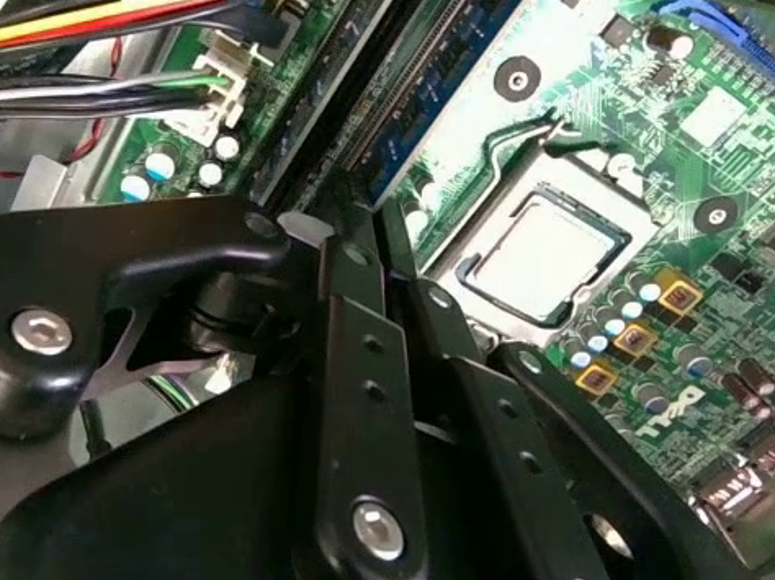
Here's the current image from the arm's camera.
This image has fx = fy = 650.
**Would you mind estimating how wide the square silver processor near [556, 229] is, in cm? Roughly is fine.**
5

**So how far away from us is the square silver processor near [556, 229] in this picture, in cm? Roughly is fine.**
18

